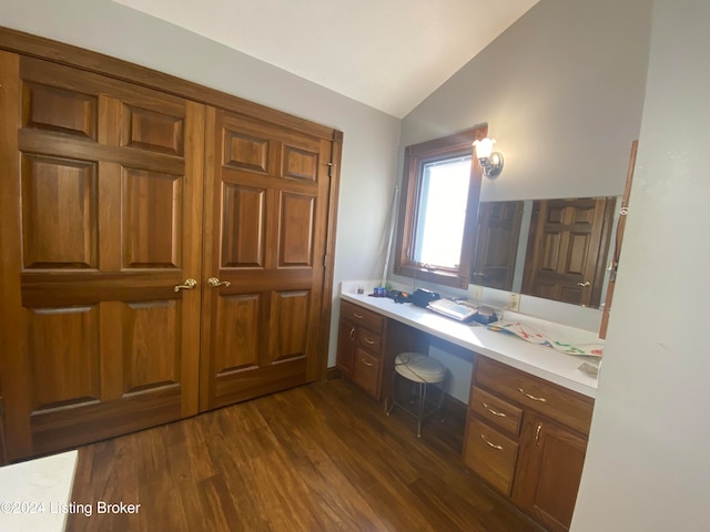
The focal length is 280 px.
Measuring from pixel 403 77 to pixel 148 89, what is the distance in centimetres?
176

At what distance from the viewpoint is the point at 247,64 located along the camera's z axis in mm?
1913

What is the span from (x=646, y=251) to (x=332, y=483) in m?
1.68

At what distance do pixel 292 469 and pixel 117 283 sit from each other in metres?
1.45

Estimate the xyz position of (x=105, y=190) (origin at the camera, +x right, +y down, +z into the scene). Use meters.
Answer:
(-1.36, -0.41, 1.55)

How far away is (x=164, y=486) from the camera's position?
143 centimetres

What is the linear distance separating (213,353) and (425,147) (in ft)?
7.69

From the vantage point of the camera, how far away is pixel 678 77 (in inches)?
25.5

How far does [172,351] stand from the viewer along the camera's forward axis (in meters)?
1.84

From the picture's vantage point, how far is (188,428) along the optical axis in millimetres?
1852

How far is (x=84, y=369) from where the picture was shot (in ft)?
5.28

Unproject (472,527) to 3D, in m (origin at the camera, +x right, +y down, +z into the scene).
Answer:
(0.56, 1.24, 1.35)

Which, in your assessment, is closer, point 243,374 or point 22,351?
point 22,351

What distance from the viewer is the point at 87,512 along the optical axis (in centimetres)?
128

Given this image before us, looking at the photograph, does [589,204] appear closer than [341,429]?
Yes

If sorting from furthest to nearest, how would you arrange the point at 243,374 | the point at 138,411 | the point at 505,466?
the point at 243,374
the point at 138,411
the point at 505,466

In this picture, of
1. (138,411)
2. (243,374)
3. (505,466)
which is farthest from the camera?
(243,374)

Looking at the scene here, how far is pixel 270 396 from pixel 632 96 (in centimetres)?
295

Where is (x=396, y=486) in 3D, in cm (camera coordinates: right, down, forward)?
(23, 119, 154)

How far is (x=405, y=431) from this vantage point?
197cm

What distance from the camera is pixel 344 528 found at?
129cm

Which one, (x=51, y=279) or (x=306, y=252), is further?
(x=306, y=252)

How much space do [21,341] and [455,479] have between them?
2417 mm
